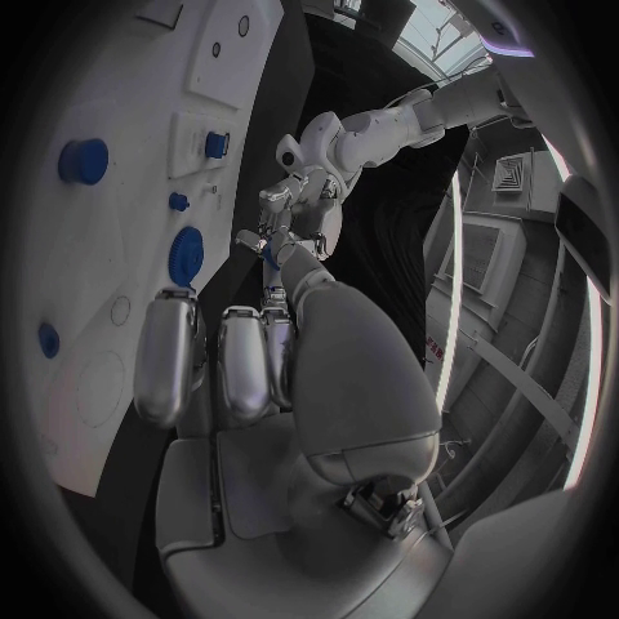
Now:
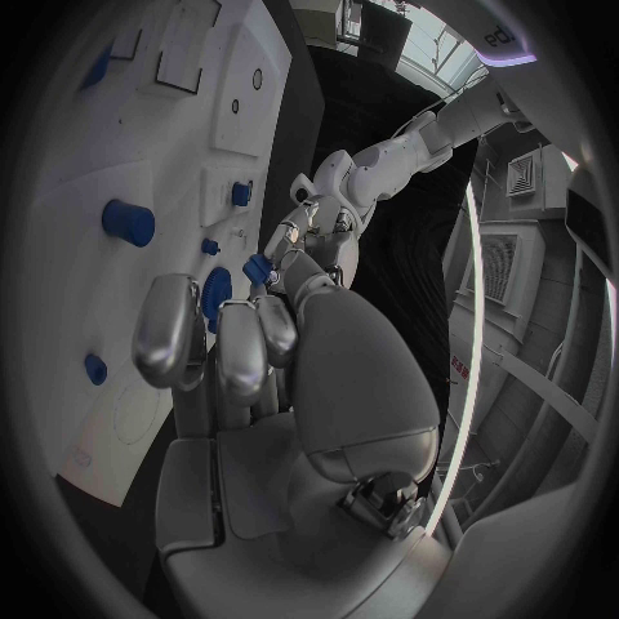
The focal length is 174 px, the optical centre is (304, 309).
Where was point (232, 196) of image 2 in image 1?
[206, 147]
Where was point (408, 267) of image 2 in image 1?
[389, 245]
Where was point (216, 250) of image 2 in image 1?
[184, 206]
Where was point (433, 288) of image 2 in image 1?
[413, 268]
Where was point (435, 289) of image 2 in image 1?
[414, 270]
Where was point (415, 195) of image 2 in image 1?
[402, 175]
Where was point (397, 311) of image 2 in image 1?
[376, 287]
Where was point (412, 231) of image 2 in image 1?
[395, 210]
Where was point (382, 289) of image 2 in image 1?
[362, 264]
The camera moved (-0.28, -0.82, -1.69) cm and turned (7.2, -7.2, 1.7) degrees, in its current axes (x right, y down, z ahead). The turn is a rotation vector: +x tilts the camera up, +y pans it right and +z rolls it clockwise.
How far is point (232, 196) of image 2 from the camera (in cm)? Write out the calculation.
Same point in image 1: (206, 147)
Lens distortion: too large to triangulate
Depth ≈ 18.5 cm
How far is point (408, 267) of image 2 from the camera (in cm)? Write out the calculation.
Same point in image 1: (389, 245)
Lens distortion: too large to triangulate
Depth ≈ 107.9 cm
